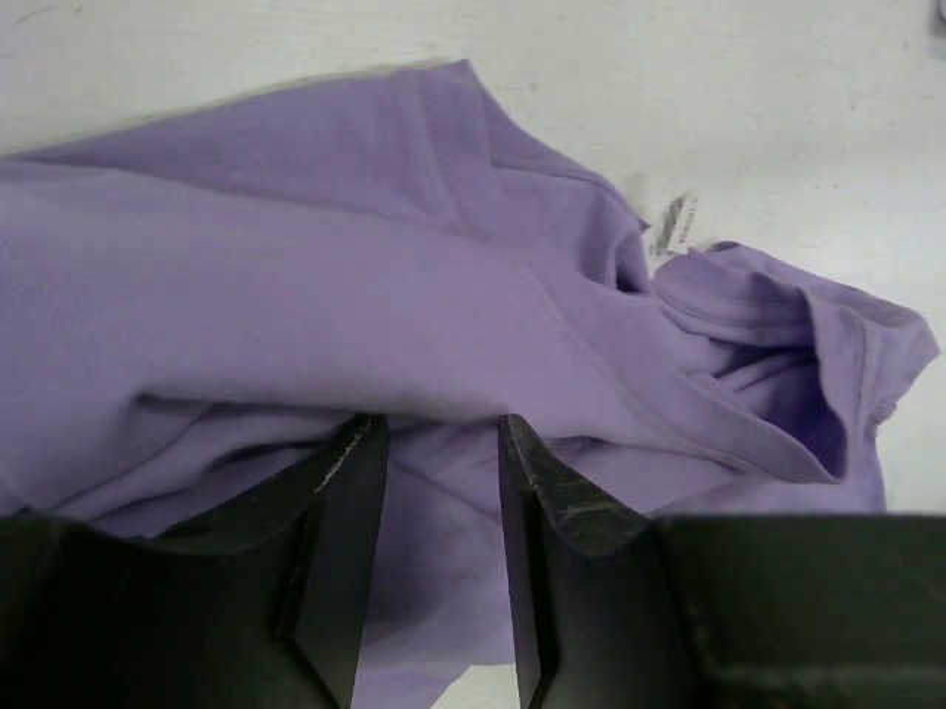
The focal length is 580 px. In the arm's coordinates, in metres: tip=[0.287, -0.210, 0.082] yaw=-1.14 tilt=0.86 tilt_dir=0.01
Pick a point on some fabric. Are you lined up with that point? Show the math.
Fabric: pixel (252, 272)
Going straight down, the gripper lands at: (437, 423)
Error right in the picture ~ -0.044 m
Error up in the picture ~ 0.038 m
Picture right, in the arm's axes = (cos(yaw), sin(yaw)) = (cos(-1.14), sin(-1.14)) = (0.418, -0.909)
Picture up, in the arm's axes = (-sin(yaw), cos(yaw)) = (0.909, 0.418)
Move = error right * picture right + error up * picture up = -0.044 * (0.418, -0.909) + 0.038 * (0.909, 0.418) = (0.016, 0.056) m
New position = tip + move = (0.287, -0.210) + (0.016, 0.056) = (0.303, -0.154) m
Length of the move = sqrt(0.016**2 + 0.056**2) = 0.058 m
Lined up (within 0.02 m)? 0.058 >= 0.02, so no
